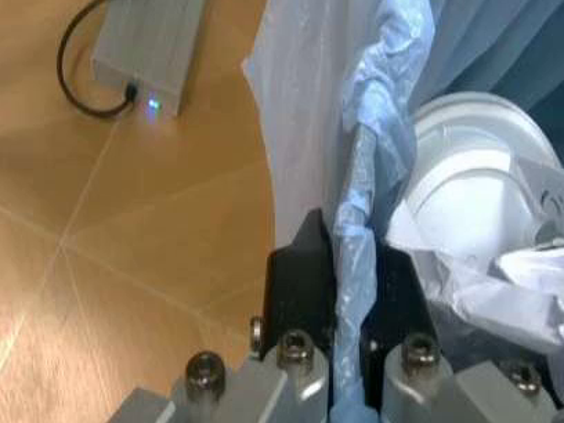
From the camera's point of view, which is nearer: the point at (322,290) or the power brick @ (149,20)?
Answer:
The point at (322,290).
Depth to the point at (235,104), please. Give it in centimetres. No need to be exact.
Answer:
~74cm.
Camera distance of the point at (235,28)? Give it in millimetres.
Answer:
~779mm.
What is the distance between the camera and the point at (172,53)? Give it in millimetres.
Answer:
~685mm.
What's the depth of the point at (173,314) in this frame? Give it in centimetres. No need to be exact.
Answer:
~61cm.
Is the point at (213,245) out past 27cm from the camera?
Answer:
Yep.
